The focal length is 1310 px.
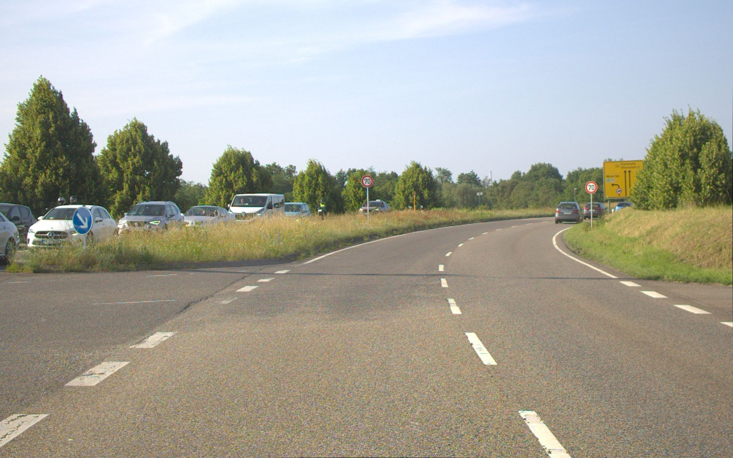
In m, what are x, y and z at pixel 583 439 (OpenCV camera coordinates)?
(1.42, 1.39, 8.48)

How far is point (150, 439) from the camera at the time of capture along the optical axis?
8459 millimetres

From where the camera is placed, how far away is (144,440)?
8433 mm

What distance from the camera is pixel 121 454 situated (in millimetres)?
7993

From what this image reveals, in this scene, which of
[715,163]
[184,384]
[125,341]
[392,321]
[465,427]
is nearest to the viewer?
[465,427]

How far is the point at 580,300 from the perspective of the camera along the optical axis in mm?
21211

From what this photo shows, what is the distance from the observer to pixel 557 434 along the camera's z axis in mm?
8823

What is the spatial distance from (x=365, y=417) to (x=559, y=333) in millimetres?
6856

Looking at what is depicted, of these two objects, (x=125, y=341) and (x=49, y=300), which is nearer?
(x=125, y=341)

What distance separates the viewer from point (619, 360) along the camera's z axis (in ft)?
43.0

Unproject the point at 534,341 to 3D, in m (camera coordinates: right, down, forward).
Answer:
(1.94, 1.32, 14.88)

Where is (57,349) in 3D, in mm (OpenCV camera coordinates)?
(-3172, 1283, 13544)

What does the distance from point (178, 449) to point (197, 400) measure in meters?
1.85

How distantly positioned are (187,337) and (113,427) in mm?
5884

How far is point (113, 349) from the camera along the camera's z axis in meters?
13.5

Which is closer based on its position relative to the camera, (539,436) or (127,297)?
(539,436)

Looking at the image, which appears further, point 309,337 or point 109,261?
point 109,261

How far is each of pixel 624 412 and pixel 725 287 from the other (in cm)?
1645

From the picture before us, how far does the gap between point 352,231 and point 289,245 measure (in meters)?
14.3

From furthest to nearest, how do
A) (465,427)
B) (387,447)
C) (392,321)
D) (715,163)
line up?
(715,163)
(392,321)
(465,427)
(387,447)

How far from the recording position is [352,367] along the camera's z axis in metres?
12.2

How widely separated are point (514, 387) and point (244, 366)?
8.76 feet

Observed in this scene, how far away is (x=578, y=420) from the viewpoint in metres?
9.25
